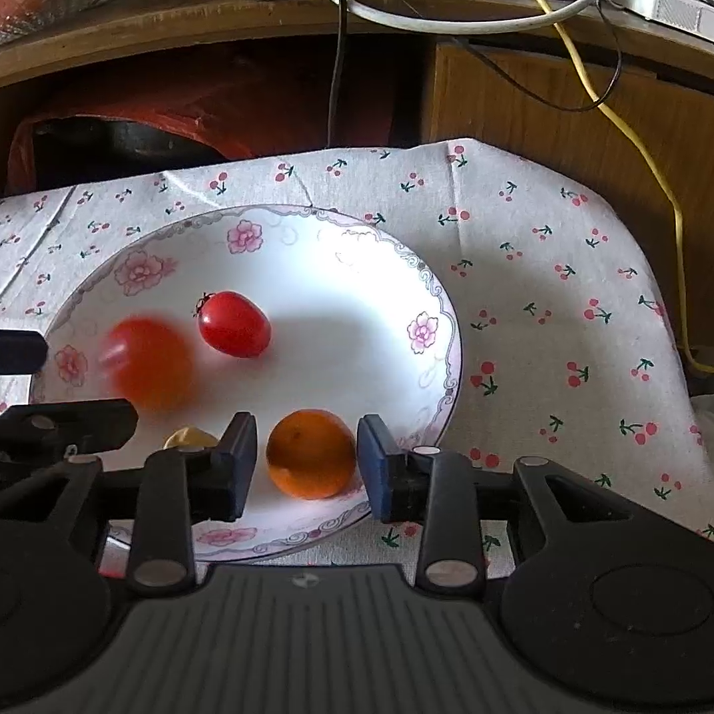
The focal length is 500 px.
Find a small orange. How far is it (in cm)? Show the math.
Position in the image: (312, 455)
Opposite edges: (310, 409), (310, 500)
Size in the image = 500 - 409 = 91 px
Physical size ≈ 3.2 cm
Depth = focal length * physical size / size in the image = 500 * 3.2 / 91 = 17.6 cm
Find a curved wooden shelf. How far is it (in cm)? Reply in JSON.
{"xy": [235, 28], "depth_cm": 26.5}
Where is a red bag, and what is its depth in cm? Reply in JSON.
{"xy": [202, 115], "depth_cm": 35.6}
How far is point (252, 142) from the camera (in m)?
0.363
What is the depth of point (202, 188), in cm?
33.1
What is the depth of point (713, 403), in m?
0.456
